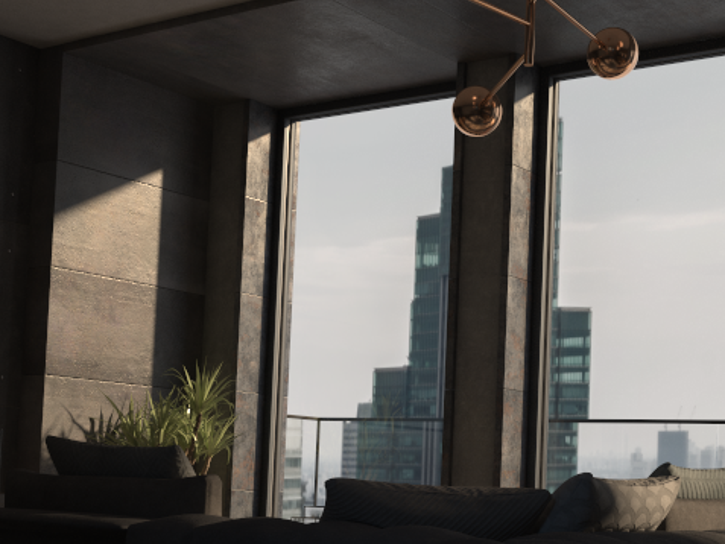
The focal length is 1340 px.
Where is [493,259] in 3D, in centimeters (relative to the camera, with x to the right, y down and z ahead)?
(70, -7, 722)

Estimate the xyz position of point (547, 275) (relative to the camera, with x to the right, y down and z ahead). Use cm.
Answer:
(101, 2, 730)

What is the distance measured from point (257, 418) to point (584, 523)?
17.9 ft

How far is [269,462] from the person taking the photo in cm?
829

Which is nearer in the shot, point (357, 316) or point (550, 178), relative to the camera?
point (550, 178)

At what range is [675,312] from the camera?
6.80m

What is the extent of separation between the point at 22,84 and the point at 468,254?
2677 millimetres

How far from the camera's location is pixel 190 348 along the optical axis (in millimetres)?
8373

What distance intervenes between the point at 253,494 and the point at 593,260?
2.62 meters

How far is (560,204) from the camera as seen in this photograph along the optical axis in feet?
24.0

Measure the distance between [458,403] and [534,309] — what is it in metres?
0.66

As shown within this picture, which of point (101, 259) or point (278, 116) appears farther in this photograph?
point (278, 116)

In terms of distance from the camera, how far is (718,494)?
390 centimetres

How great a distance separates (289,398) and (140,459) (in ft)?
15.8

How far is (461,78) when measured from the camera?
749 cm

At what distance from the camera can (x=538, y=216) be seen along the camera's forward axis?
24.1 feet

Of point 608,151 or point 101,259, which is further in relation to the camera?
point 101,259

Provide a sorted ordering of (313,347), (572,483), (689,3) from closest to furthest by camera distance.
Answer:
(572,483)
(689,3)
(313,347)

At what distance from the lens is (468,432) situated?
7.14m

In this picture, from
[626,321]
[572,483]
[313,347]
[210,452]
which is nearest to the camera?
[572,483]

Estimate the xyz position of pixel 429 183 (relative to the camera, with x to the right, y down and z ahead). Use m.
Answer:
(0.39, -0.51, 7.89)

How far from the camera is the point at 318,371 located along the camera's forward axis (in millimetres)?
8200

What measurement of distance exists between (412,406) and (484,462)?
79 centimetres
